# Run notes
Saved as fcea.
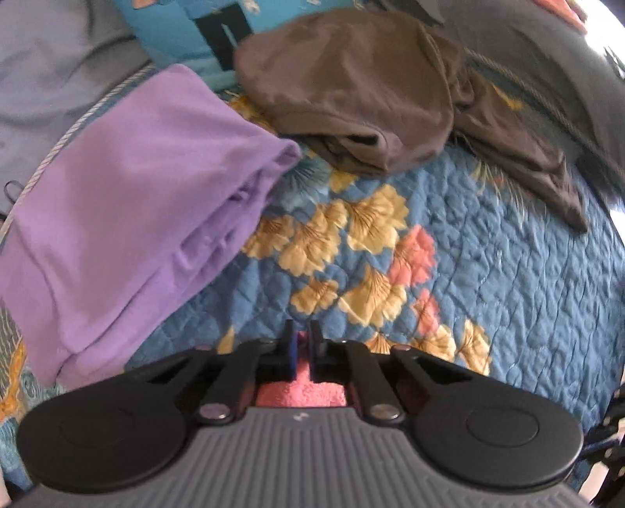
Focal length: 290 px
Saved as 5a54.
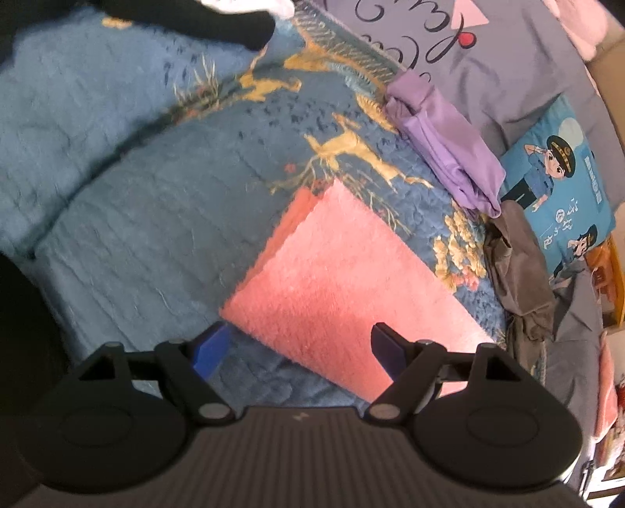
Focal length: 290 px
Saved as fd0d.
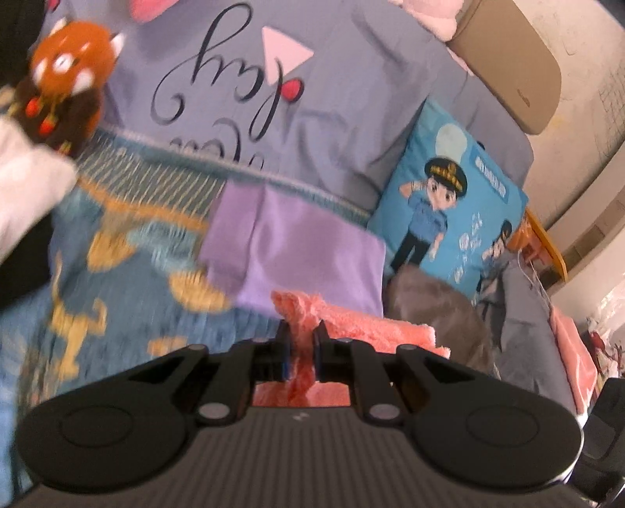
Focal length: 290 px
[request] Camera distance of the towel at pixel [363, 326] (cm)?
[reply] 15.7
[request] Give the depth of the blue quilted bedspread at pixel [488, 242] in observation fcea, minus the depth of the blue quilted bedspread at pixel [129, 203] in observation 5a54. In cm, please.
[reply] -2.6
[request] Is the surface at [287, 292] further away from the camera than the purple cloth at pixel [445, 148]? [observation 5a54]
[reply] Nope.
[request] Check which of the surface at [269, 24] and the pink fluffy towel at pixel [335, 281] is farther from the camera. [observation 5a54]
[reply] surface at [269, 24]
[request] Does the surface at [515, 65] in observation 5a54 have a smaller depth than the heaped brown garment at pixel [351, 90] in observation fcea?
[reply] Nope.
